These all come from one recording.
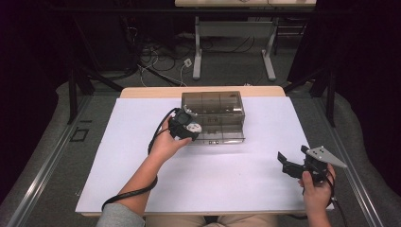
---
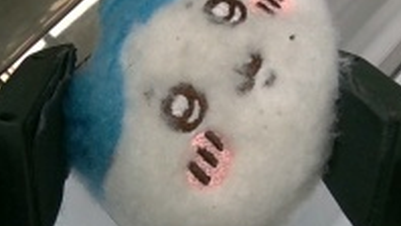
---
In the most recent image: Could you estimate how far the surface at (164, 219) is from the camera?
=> It's roughly 6.9 cm from the lens.
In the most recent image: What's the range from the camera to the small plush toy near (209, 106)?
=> That's 6.8 cm.
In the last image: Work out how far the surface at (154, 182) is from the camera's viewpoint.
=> Approximately 6.8 cm.
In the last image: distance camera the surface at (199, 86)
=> 6.8 cm, roughly.
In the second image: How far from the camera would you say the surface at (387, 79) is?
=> 8.6 cm from the camera.
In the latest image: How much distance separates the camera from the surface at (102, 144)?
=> Its depth is about 7.3 cm.
